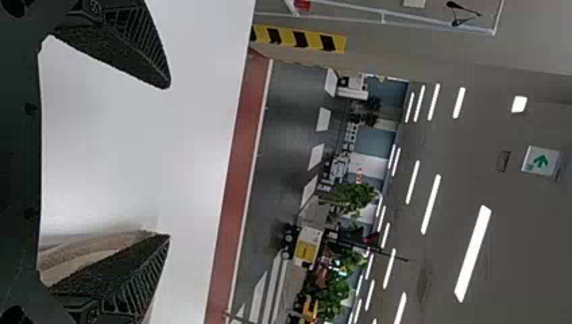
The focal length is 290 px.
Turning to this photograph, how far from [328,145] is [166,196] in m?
9.138

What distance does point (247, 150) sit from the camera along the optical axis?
3.133 metres

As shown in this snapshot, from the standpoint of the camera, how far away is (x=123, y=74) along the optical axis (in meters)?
0.291

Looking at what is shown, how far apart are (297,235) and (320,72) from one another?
3.287 meters

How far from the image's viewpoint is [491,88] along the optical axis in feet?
7.189

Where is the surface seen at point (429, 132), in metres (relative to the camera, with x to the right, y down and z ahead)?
(3.782, -0.734, 7.670)

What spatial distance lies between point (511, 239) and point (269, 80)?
2975mm

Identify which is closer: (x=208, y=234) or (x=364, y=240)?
(x=208, y=234)

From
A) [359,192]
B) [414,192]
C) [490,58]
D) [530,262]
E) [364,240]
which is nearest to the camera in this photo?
[490,58]

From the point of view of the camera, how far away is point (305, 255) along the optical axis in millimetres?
5581

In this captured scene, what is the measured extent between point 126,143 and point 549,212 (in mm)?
3270

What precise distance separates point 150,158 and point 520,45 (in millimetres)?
2059

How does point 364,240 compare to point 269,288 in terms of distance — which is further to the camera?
point 364,240

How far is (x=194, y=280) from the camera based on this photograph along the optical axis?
0.545 metres

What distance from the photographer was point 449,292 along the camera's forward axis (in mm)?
4069

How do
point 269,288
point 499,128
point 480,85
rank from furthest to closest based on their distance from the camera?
point 269,288, point 499,128, point 480,85

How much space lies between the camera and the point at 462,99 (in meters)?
5.599

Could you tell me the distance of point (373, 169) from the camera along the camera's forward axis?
13738mm

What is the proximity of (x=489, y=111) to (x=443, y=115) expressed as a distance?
2.663 metres

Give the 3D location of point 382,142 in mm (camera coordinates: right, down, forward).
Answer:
(4466, -853, 13549)

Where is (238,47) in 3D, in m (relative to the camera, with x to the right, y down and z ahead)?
(-0.082, -0.193, 0.499)

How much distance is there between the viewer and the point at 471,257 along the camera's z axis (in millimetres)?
3643

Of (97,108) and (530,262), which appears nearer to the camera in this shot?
(97,108)
